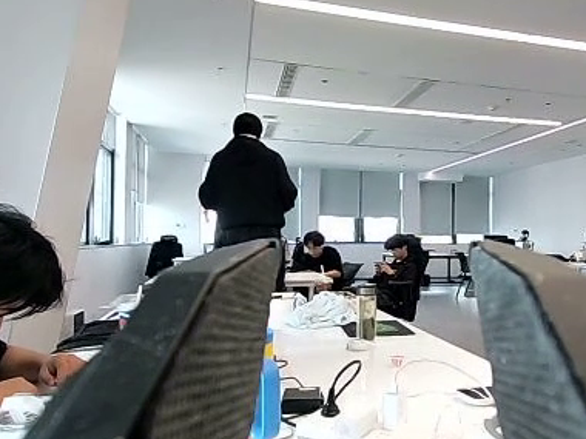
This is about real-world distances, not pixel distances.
How far apart, point to point, are the point at (111, 396) and the point at (340, 345)? Reply in plain English.
The Euclidean distance from the point at (111, 396) to the point at (340, 345) measures 140.2 centimetres.
how far away is the point at (20, 222) from the camera in this shot
Reply in plain English.
In this image, the depth of the point at (20, 222) is roughly 95.1 centimetres.
What distance is there between the point at (344, 390) and the point at (548, 311)? Reply in plain English.
The actual distance between the point at (344, 390) and the point at (548, 311) is close to 99.4 centimetres.
